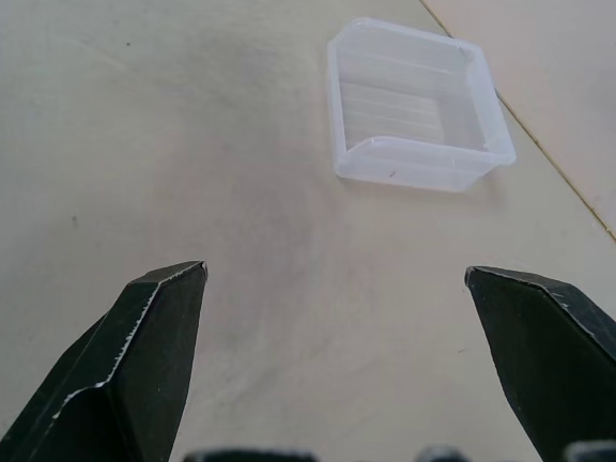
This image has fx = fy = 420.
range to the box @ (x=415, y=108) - 31.4cm
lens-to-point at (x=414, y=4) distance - 39.2cm
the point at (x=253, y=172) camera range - 25.4cm
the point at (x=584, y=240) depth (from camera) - 31.6cm
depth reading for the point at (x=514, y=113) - 35.7cm
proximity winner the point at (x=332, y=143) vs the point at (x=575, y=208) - The point at (x=332, y=143)
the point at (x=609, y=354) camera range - 6.1cm
